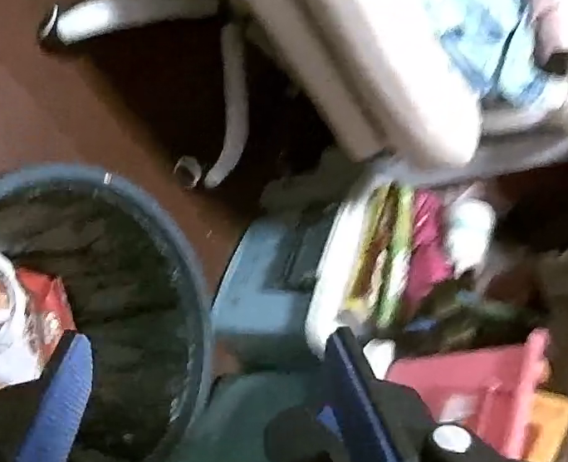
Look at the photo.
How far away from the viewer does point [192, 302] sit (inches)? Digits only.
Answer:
18.1
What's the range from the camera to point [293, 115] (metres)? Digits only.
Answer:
1.144
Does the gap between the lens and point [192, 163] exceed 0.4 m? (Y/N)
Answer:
Y
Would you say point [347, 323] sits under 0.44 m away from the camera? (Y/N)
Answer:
N
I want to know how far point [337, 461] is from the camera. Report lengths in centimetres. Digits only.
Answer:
13.5
